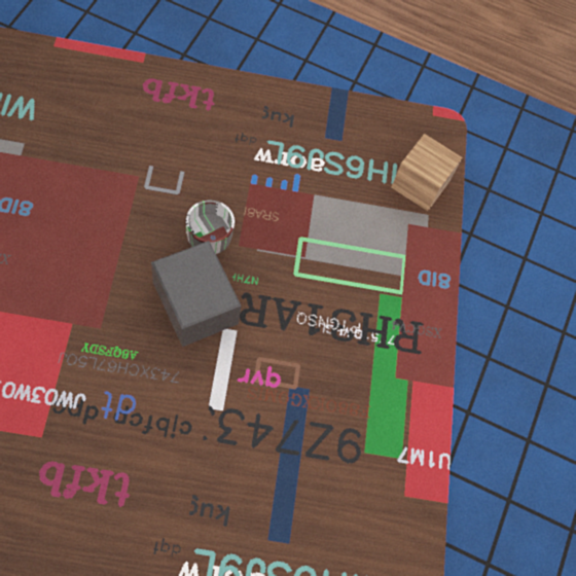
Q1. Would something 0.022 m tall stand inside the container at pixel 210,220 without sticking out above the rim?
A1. No

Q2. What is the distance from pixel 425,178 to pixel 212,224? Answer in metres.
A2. 0.153 m

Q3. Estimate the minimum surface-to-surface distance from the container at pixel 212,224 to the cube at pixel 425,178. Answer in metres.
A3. 0.125 m

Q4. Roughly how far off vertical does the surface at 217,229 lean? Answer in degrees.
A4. 90 deg

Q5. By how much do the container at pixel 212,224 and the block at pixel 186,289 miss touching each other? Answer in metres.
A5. 0.005 m

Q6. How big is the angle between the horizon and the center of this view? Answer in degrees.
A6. 64 deg

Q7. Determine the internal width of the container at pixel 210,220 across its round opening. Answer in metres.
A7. 0.030 m

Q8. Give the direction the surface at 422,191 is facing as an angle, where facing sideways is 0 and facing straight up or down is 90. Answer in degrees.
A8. 0 deg

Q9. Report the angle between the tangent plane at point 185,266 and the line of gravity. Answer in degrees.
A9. 90 deg

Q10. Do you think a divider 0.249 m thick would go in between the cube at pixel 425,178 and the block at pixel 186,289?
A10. No

